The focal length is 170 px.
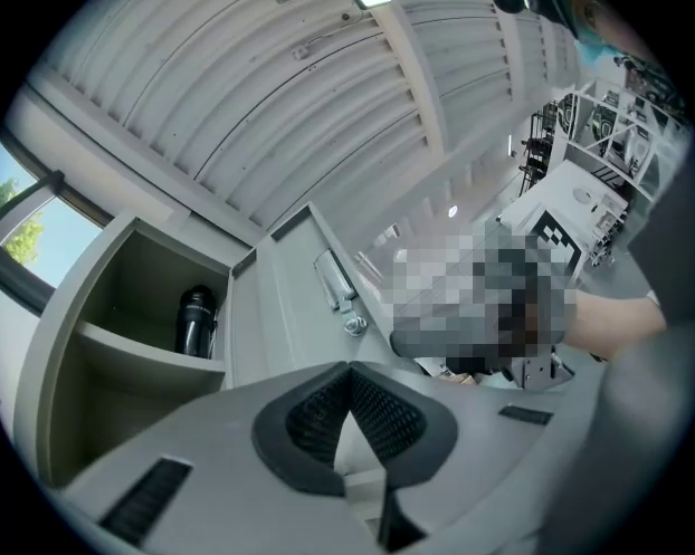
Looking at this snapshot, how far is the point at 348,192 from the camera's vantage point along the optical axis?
1453 mm

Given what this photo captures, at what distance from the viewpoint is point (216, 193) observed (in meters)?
1.00

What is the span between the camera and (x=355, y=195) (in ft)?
4.93

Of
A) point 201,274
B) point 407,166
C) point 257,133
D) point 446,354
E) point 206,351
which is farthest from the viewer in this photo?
point 407,166

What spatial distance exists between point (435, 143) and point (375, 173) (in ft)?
2.22

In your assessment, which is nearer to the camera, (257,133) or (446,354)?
(446,354)

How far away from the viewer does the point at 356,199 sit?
153.9 centimetres

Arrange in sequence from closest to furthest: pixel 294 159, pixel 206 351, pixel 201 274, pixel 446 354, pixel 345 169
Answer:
pixel 446 354 → pixel 206 351 → pixel 201 274 → pixel 294 159 → pixel 345 169

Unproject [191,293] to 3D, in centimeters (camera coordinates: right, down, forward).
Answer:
(-36.4, 3.8, 31.1)

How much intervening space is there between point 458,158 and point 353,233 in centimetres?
135.7

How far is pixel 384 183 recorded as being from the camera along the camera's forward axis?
1.52 m

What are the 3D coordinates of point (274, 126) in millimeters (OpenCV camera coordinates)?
(-500, -1024, 857)

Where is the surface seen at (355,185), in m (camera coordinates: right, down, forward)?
(0.076, -0.844, 1.433)

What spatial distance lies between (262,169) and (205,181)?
1.426ft

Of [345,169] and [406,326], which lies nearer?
[406,326]

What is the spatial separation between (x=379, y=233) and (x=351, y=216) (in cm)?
33.3

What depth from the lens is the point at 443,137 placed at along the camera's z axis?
3.728ft

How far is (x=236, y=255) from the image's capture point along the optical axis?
42.88 inches

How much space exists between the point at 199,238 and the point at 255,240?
1.445 ft

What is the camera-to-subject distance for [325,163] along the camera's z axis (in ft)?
3.90

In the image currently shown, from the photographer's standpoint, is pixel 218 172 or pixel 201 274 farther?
pixel 218 172

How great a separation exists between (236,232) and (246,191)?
1.079ft

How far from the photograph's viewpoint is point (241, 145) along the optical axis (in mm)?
856
